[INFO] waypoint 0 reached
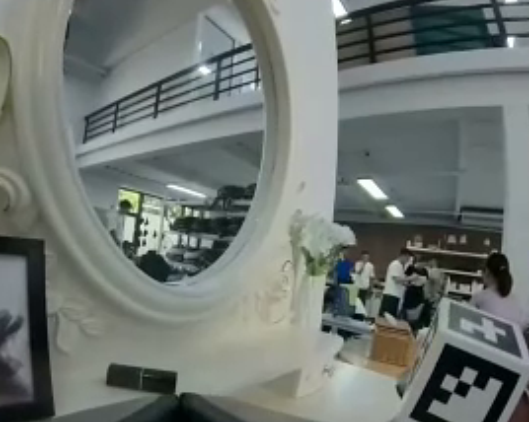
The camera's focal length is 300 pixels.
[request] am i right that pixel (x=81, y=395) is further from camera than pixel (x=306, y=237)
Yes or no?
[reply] No
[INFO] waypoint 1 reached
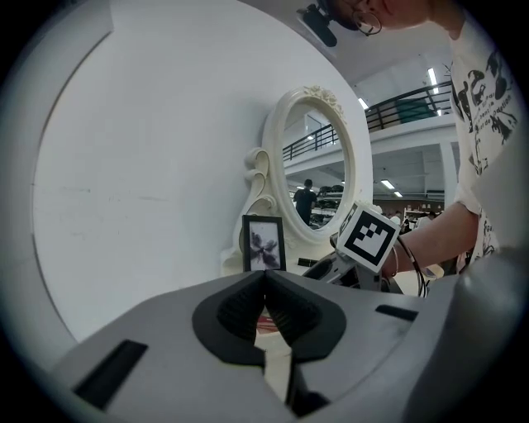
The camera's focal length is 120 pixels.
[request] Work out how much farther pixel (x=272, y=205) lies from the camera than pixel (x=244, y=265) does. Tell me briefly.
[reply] Roughly 8.2 centimetres farther from the camera.
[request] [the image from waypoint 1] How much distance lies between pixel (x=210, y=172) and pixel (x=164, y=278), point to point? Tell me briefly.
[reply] approx 35.1 centimetres
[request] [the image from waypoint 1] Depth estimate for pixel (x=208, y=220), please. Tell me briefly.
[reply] Looks like 34.1 centimetres.
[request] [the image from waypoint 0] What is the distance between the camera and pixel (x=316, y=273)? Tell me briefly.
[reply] It's 75.9 centimetres away.
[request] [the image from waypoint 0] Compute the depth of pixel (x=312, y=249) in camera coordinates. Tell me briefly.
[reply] It's 69.9 centimetres away.
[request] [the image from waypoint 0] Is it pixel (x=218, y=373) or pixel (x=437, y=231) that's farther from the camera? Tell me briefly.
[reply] Farther: pixel (x=437, y=231)
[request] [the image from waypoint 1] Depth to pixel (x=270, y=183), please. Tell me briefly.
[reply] Pixel (x=270, y=183) sits about 35.2 centimetres away.
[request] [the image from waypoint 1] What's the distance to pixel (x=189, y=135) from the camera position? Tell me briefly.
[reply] That's 29.7 centimetres.
